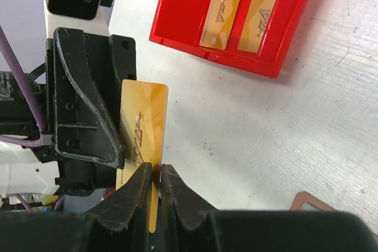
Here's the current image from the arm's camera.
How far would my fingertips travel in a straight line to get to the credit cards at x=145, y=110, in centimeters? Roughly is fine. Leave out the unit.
3

